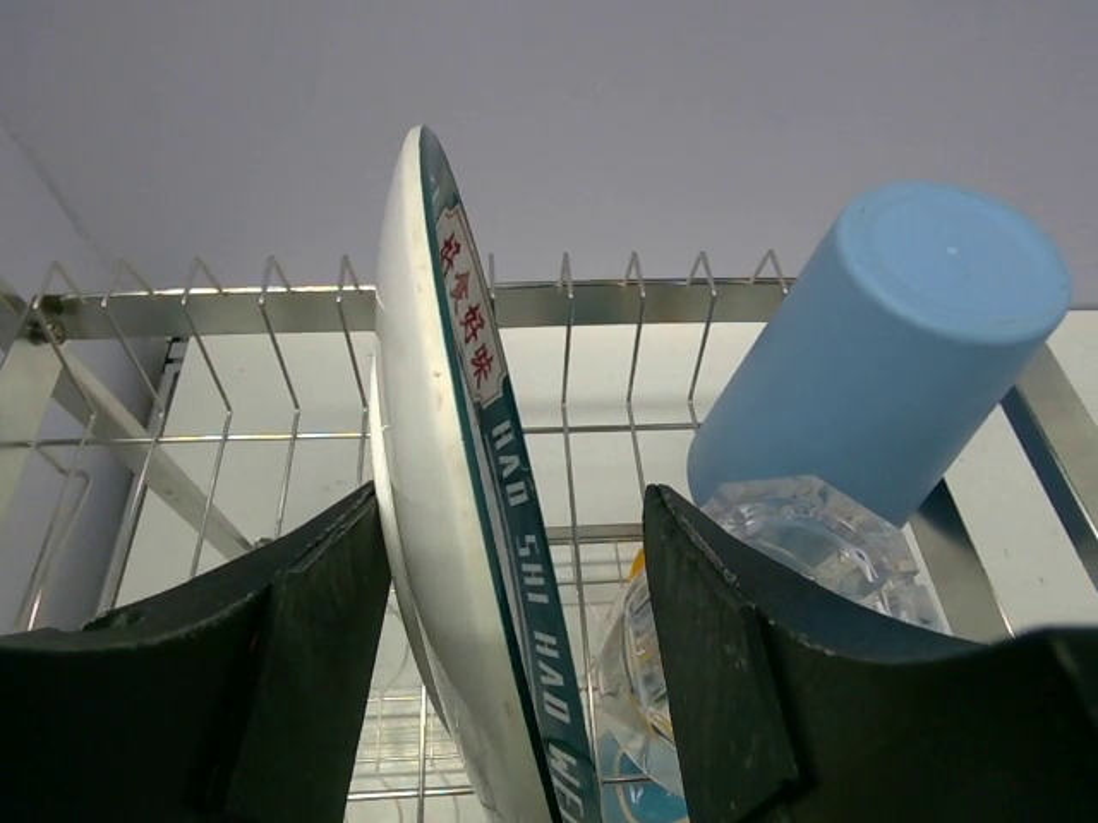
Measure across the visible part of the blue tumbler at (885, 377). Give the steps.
True size ≈ 6.5 cm
Endpoints: (782, 304), (970, 438)
Size in the image = √((970 − 782)² + (438 − 304)²) = 231 px
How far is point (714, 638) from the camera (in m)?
0.090
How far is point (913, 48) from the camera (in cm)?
52.3
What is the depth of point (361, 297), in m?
0.291
